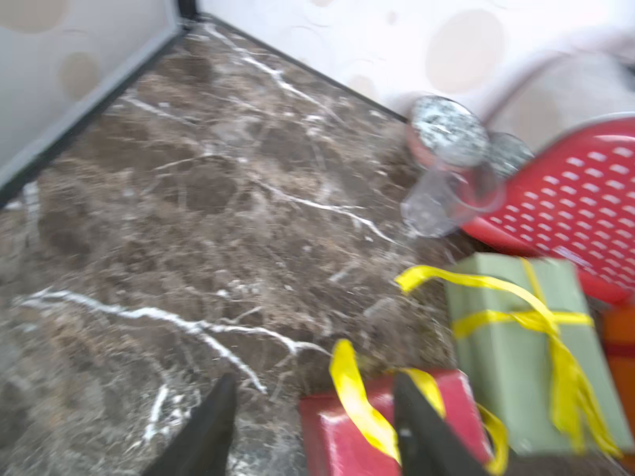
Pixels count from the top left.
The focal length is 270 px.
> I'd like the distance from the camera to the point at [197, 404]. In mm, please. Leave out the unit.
238
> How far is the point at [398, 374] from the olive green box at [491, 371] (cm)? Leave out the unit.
22.8
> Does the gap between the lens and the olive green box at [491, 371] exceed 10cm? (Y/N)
Y
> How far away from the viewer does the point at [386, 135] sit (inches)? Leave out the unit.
16.7
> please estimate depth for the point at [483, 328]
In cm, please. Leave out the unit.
27.5
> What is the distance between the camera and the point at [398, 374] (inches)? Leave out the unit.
3.7
